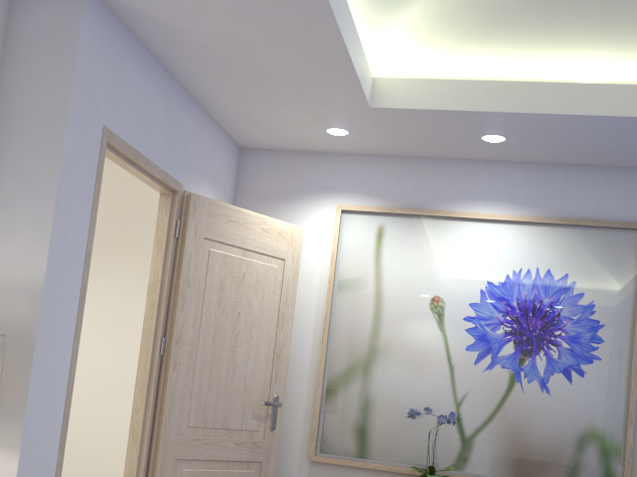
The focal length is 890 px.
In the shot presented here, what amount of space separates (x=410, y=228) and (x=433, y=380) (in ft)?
2.82

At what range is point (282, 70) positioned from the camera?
4.00 meters

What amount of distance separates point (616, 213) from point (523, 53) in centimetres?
113

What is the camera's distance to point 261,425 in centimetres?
472

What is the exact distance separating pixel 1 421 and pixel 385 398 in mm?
2378

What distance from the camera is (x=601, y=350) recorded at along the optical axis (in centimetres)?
474

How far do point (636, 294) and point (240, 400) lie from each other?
85.1 inches

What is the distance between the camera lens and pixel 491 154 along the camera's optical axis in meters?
4.93

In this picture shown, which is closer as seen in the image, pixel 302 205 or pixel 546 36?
pixel 546 36

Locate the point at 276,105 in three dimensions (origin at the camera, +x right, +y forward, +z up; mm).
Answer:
(-212, 4478, 659)

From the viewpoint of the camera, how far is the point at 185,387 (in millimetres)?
4334

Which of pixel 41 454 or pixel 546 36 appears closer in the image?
pixel 41 454

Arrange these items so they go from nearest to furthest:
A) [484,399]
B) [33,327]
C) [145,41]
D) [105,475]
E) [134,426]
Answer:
[33,327] < [145,41] < [134,426] < [484,399] < [105,475]

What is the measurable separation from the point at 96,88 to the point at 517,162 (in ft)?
8.27

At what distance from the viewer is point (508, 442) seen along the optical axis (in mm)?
4733

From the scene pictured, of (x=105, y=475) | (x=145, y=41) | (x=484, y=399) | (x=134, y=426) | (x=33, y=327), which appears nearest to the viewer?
(x=33, y=327)

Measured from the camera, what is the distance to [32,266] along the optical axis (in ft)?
10.3

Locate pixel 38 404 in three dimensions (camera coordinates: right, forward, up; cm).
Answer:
(-101, 313, -59)

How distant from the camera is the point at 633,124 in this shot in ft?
13.9

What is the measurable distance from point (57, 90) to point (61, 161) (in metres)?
0.27

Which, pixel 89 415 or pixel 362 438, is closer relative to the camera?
pixel 362 438

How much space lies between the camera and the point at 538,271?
4.88 m

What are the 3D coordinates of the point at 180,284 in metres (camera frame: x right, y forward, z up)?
(-0.67, 4.33, -0.22)
